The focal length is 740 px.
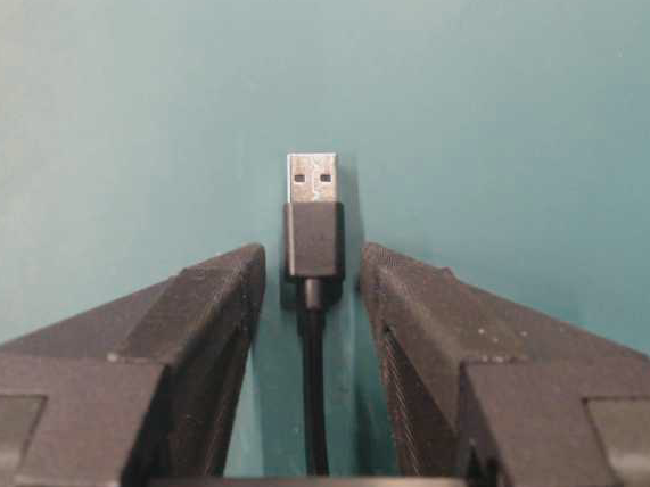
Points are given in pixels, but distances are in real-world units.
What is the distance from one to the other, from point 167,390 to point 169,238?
0.225 ft

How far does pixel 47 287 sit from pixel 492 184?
0.090 metres

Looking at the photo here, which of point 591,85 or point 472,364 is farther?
point 591,85

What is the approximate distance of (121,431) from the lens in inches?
2.71

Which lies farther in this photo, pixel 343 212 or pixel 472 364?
pixel 343 212

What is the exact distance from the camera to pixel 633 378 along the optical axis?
80 millimetres

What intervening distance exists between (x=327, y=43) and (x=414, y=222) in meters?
0.042

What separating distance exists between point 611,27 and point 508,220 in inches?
2.01

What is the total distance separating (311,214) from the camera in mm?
136

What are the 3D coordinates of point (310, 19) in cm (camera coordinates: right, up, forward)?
(-0.3, 4.7, 15.7)

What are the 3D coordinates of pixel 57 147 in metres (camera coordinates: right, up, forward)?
(-0.053, 0.019, 0.147)

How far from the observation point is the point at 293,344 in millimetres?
142

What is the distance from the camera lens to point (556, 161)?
0.501 feet

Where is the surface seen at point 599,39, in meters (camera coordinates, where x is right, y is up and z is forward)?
(0.059, 0.044, 0.161)

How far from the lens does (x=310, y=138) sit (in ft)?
0.494

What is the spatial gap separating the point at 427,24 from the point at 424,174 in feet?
0.111

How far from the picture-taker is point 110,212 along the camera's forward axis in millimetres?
144

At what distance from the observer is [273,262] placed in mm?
145

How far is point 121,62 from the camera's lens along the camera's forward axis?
5.99 inches

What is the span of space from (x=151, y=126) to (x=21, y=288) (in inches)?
1.59
